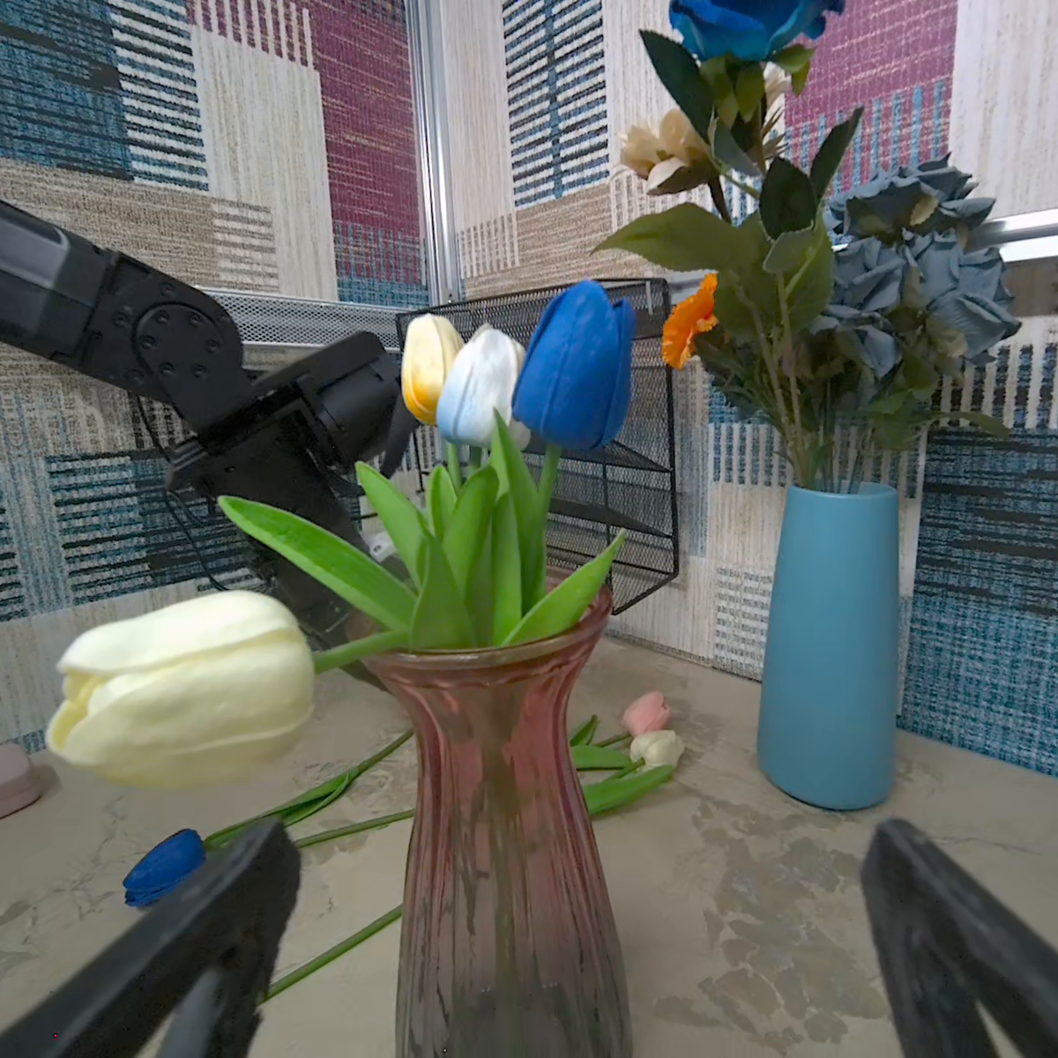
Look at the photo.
If the pink tulip @ (651,714) were pushed straight away from the pale tulip @ (433,346), which way would it move from the camera's view, right or left? right
If you walked around to the far side and faced the camera, would the pale tulip @ (433,346) be on your right or left relative to the pink tulip @ (651,714)? right
Would it be a mistake to say the pale tulip @ (433,346) is farther from the camera than the blue tulip @ (574,383)? no
